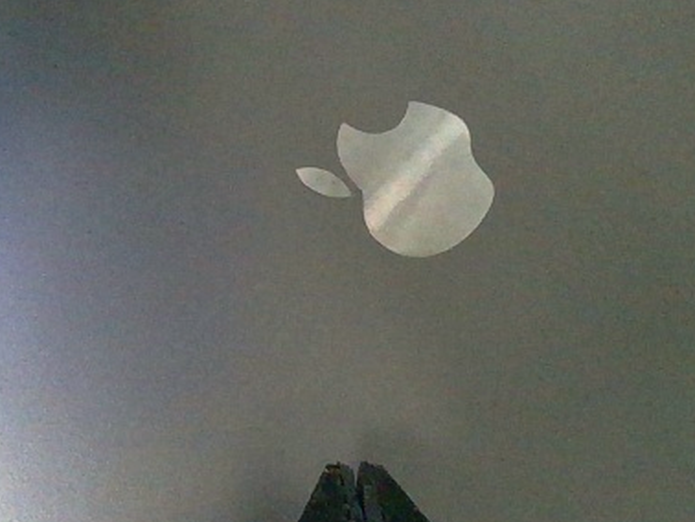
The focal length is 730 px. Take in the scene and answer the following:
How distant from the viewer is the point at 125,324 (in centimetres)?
10.7

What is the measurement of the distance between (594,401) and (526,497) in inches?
0.96

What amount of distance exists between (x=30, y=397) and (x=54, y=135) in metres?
0.04

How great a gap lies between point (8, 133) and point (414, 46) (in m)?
0.08

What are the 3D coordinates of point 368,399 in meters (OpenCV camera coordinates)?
(0.003, 0.023, 0.119)

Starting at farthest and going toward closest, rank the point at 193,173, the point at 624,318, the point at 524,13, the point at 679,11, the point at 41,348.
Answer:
1. the point at 679,11
2. the point at 524,13
3. the point at 624,318
4. the point at 193,173
5. the point at 41,348

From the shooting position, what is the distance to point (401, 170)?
141 mm

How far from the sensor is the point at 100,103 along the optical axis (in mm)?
120

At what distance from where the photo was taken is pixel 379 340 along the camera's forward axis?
0.12 meters

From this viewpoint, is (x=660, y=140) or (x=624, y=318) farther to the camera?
(x=660, y=140)

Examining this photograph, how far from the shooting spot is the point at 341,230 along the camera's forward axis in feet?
0.43

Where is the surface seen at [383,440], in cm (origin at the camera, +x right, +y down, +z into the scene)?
(0.6, 2.9, 11.7)

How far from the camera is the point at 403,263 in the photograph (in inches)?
5.22

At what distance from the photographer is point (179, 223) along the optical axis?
0.12 metres

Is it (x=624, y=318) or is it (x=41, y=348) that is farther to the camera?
(x=624, y=318)

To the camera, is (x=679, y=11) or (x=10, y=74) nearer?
(x=10, y=74)

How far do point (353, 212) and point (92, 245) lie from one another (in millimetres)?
47

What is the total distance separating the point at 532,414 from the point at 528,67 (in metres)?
0.08

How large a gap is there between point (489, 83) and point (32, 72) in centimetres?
9.0

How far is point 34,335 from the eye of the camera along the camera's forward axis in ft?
0.33

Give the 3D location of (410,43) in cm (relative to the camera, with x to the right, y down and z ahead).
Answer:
(1.2, -4.4, 15.4)

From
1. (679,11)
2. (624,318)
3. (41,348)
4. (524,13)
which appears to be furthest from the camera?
(679,11)

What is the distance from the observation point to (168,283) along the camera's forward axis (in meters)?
0.11
